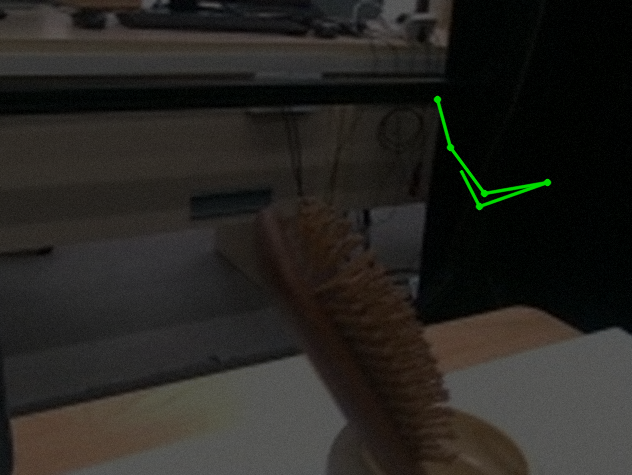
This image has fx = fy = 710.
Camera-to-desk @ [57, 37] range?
1.31 m
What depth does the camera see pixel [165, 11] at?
1.72 m
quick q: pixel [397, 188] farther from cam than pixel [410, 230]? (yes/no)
no
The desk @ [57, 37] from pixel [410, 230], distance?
1.27 m
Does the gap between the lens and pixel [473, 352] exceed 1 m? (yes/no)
no
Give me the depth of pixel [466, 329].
0.69 m
